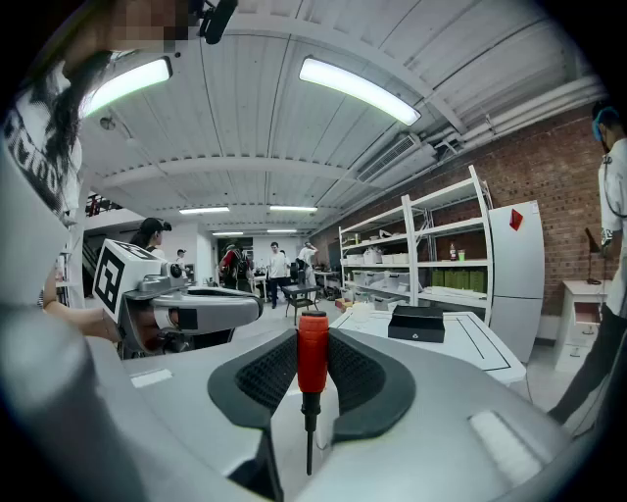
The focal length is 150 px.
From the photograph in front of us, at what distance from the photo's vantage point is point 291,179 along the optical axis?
114.43 inches

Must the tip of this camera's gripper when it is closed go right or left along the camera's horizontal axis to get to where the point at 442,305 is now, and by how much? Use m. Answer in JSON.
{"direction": "right", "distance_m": 2.015}

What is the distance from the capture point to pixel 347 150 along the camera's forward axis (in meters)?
2.110

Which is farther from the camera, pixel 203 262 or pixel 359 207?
pixel 203 262

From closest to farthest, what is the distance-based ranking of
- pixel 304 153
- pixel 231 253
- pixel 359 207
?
1. pixel 304 153
2. pixel 231 253
3. pixel 359 207

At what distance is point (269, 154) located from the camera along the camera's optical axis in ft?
6.792

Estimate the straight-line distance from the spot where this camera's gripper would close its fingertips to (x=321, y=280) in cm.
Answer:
528.3

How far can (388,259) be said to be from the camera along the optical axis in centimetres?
229.4

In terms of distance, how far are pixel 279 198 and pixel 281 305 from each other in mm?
2832

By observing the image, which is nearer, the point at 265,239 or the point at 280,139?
the point at 280,139

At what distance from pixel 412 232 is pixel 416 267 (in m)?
0.482

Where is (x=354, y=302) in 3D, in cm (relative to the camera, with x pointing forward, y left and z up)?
(304.1, -87.3, -107.7)

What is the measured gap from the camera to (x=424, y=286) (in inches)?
81.47

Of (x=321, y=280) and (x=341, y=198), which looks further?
(x=321, y=280)

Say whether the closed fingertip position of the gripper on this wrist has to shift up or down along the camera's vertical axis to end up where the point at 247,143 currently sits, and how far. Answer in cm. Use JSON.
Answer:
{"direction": "up", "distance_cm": 163.5}

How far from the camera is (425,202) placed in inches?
66.94

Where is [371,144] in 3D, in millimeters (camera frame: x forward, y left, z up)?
(1947, -919, 1709)

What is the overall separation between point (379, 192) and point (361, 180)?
2.335 ft

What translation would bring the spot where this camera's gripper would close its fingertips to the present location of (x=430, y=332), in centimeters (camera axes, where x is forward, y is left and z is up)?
(35.5, -47.9, -27.2)

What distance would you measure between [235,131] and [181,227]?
425.7cm

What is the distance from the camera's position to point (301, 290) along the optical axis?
2.583m

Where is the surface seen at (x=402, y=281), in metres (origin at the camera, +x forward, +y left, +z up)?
(2.008, -1.329, -0.440)

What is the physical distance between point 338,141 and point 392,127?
31.44 inches

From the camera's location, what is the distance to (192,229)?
4.108 metres

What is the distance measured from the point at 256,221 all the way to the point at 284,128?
4070mm

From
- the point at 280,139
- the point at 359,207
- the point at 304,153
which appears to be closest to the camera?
the point at 280,139

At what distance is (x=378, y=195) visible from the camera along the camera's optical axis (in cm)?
311.4
